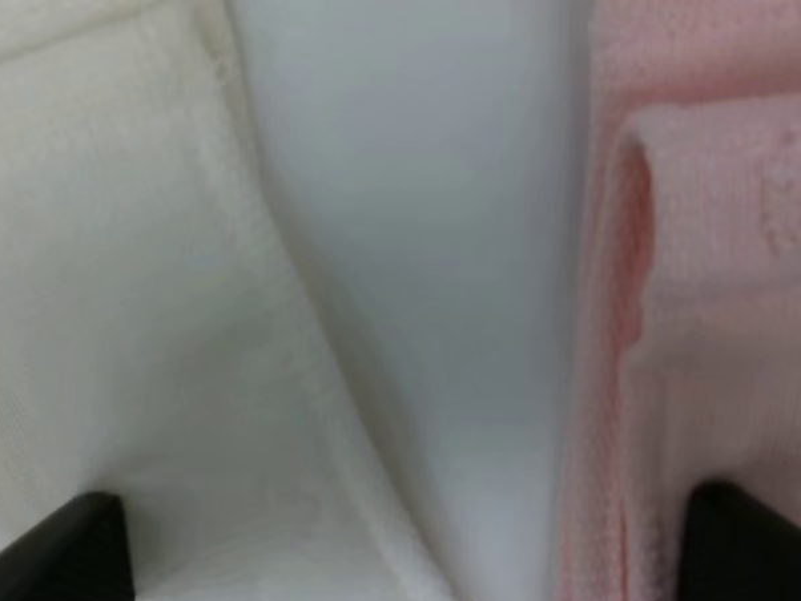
Query: Moving the cloth seen at (140, 355) which way, right or left, would make it more off-centre in the picture?
1: right
2: left
Result: 2
Query: If the cloth seen at (140, 355) were nudged away from the picture's centre line, which way would it travel, right or left?
1: right
2: left
Result: 2
